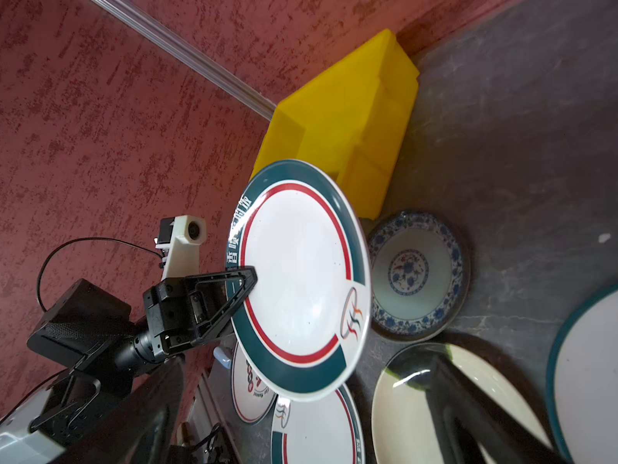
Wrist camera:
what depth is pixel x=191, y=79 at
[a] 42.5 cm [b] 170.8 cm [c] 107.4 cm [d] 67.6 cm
[d] 67.6 cm

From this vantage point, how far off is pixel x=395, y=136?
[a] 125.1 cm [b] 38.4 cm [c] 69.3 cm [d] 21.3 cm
[b] 38.4 cm

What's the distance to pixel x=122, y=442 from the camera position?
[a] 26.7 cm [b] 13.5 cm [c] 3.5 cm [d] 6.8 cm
[d] 6.8 cm

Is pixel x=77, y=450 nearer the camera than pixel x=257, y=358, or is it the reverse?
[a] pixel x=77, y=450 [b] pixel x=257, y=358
[a] pixel x=77, y=450

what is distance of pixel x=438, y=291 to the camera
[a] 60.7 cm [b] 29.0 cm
[b] 29.0 cm

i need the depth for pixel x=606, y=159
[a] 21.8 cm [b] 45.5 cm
[a] 21.8 cm

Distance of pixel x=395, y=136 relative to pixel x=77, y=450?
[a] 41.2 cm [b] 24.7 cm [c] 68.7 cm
[a] 41.2 cm

